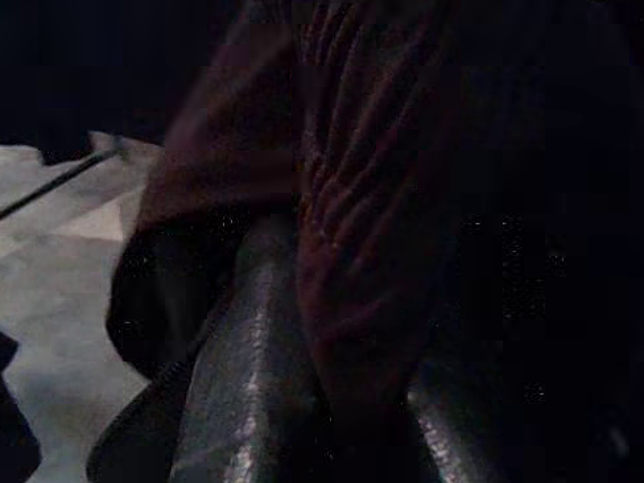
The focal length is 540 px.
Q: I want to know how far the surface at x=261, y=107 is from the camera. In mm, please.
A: 95 mm or so.
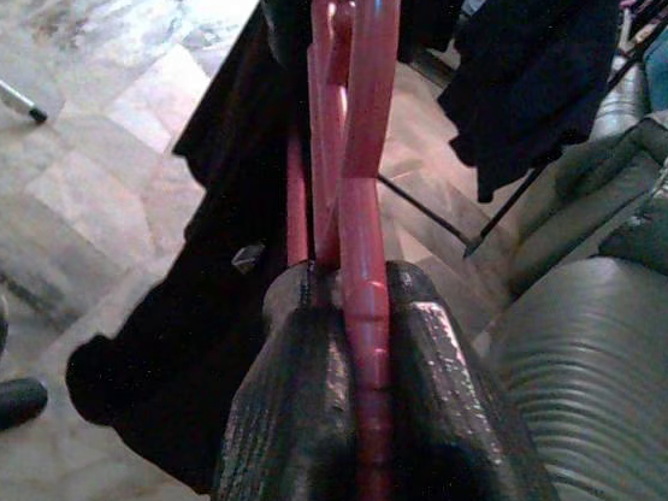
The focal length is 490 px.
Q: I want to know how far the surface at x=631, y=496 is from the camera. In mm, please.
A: 483 mm or so.
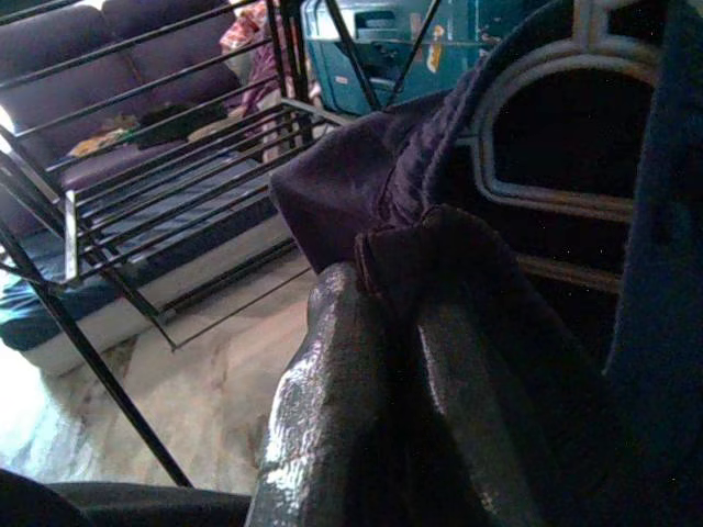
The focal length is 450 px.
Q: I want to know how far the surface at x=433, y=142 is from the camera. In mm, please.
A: 161 mm or so.
